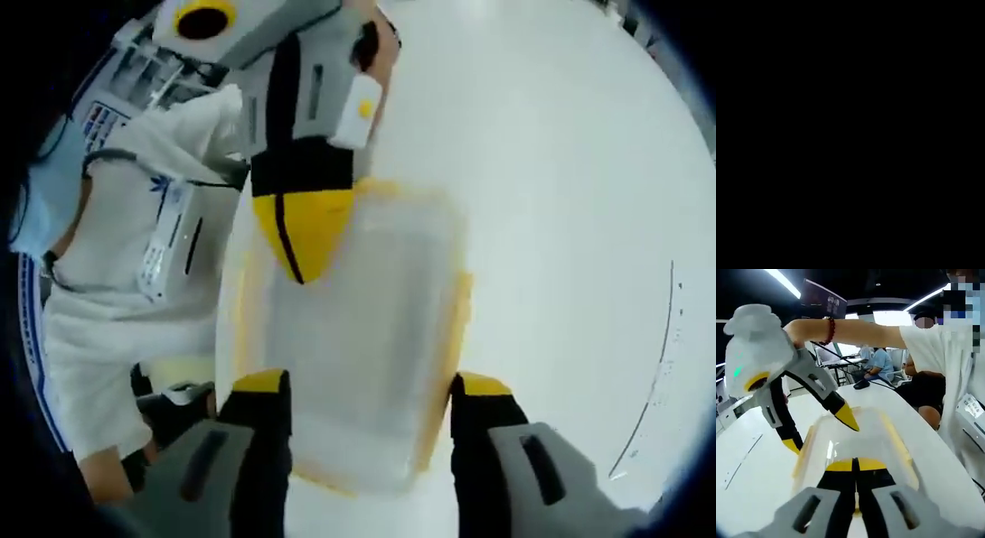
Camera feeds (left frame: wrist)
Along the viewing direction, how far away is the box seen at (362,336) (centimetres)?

20.3

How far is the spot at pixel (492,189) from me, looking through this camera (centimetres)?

18.3

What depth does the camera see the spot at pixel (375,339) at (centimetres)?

20.0

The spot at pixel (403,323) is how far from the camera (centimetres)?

19.5

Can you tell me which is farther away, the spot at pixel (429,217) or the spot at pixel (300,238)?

spot at pixel (429,217)

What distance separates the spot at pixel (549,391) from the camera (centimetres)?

14.8

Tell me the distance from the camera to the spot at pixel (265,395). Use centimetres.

7.4

